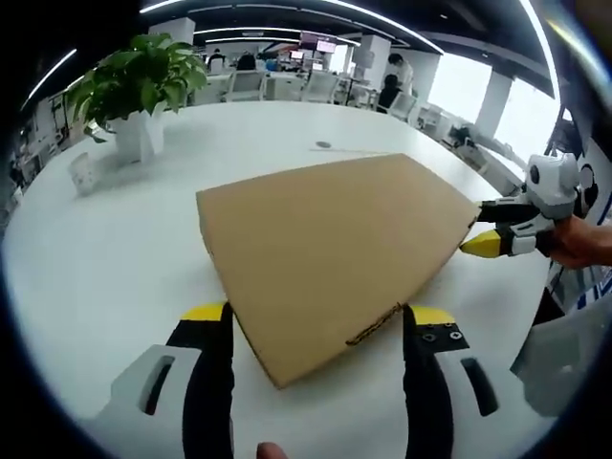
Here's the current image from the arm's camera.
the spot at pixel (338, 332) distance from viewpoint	0.089 m
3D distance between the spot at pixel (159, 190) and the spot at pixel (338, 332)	0.355 m
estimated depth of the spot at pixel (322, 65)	2.730 m
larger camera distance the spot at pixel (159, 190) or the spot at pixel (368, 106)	the spot at pixel (368, 106)
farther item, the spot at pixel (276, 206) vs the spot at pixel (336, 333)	the spot at pixel (276, 206)
